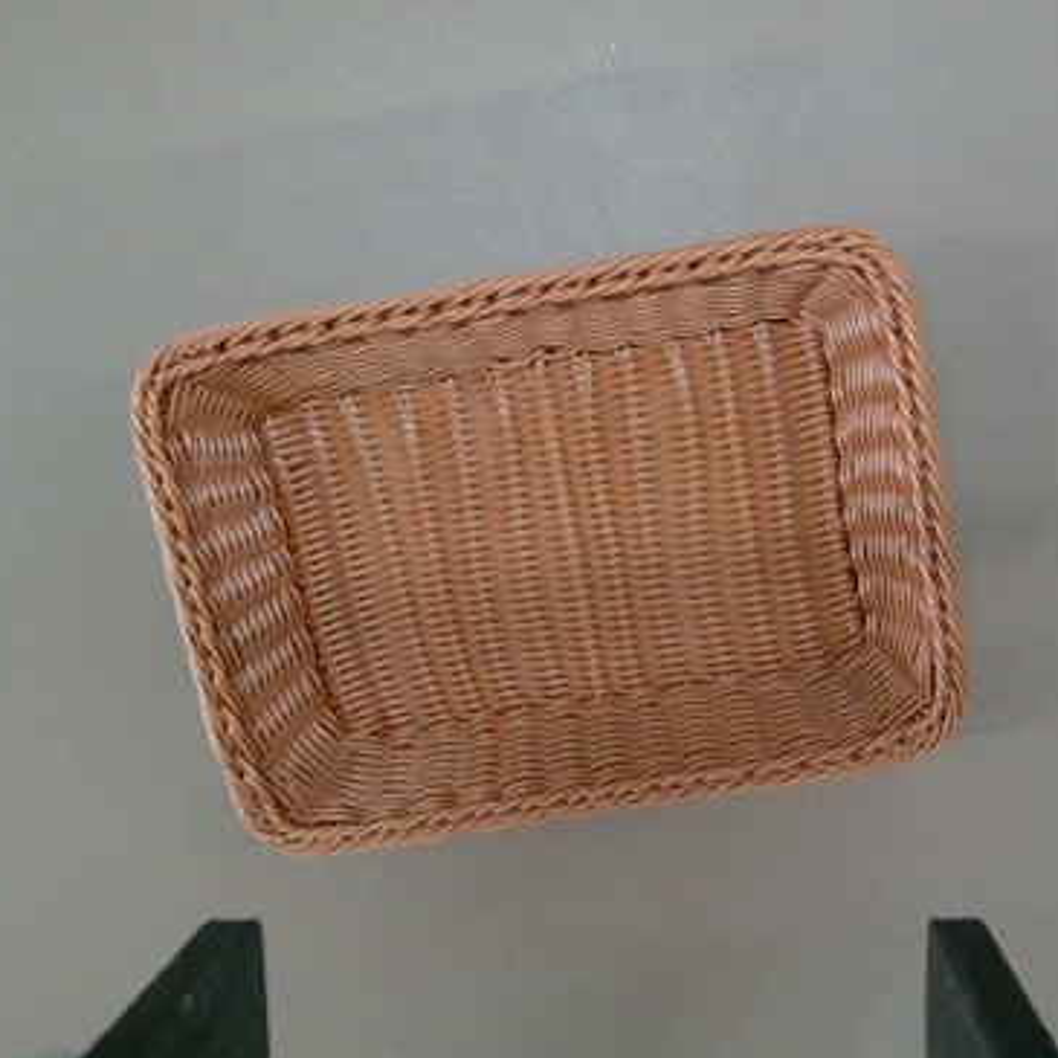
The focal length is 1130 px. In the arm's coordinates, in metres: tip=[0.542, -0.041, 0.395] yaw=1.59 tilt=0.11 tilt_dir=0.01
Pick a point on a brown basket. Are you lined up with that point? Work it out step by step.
Brown basket: pixel (586, 537)
Going straight down, the gripper lands at: (649, 487)
Offset right in the image: about -0.031 m
Offset up in the image: about -0.024 m
Image right, in the arm's axes = (cos(yaw), sin(yaw)) = (cos(1.59), sin(1.59)) = (-0.019, 1.000)
Image up, in the arm's axes = (-sin(yaw), cos(yaw)) = (-1.000, -0.019)
Move = offset right * image right + offset up * image up = -0.031 * (-0.019, 1.000) + (-0.024) * (-1.000, -0.019) = (0.025, -0.031) m
Goal = tip + move = (0.542, -0.041) + (0.025, -0.031) = (0.567, -0.072) m
Distance to move = sqrt(0.025^2 + (-0.031)^2) = 0.040 m
Lined up (within 0.02 m)? 0.040 >= 0.02, so no
